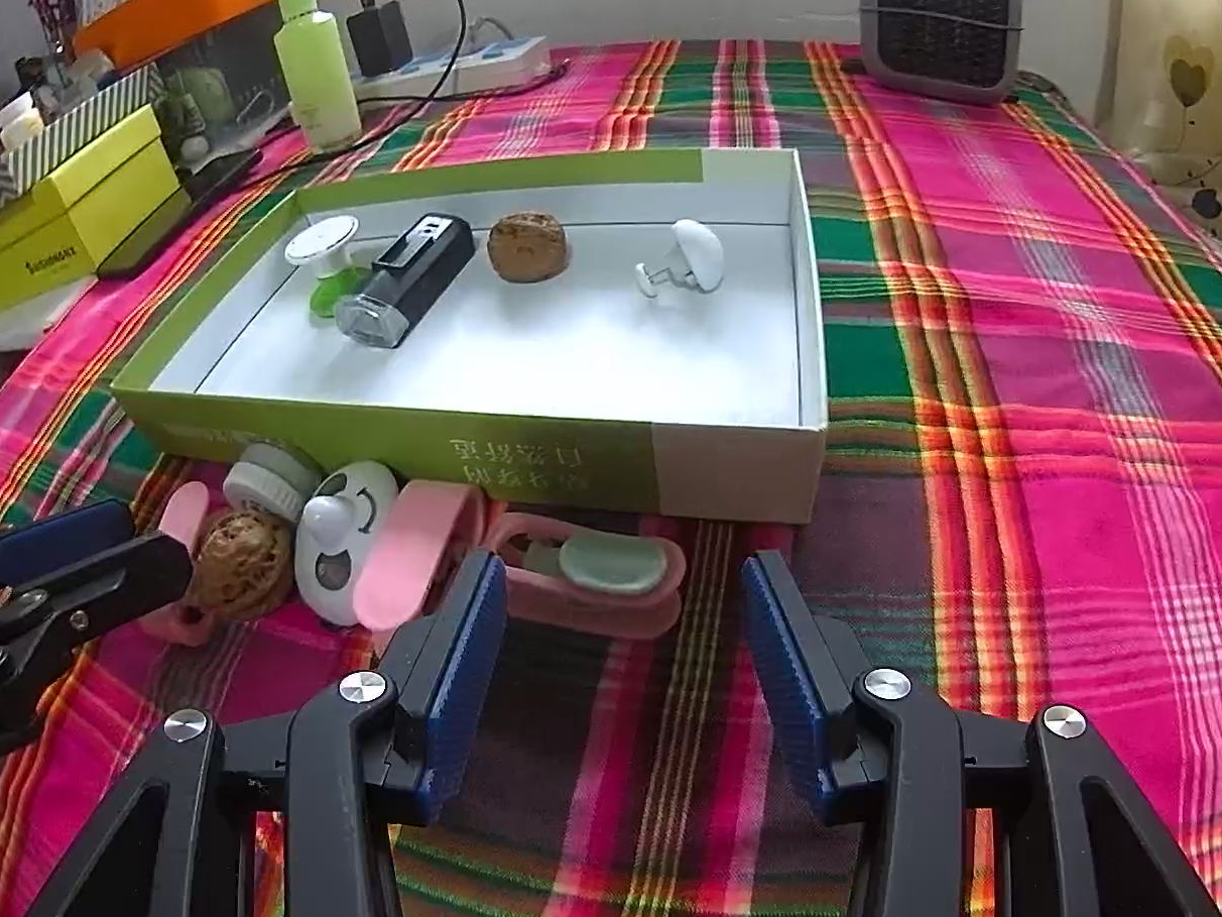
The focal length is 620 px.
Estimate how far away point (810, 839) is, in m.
0.099
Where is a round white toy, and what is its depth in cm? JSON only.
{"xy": [345, 514], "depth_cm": 14.4}
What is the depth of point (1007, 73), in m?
0.324
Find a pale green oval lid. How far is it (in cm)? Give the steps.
Location: (597, 560)
Edges: (558, 555), (666, 571)
Apparent size = √((666 − 558)² + (571 − 555)²) = 109 px
Physical size ≈ 2.3 cm
Depth = focal length × physical size ÷ apparent size = 620 × 2.3 ÷ 109 = 13.1 cm
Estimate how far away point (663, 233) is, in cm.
25.1
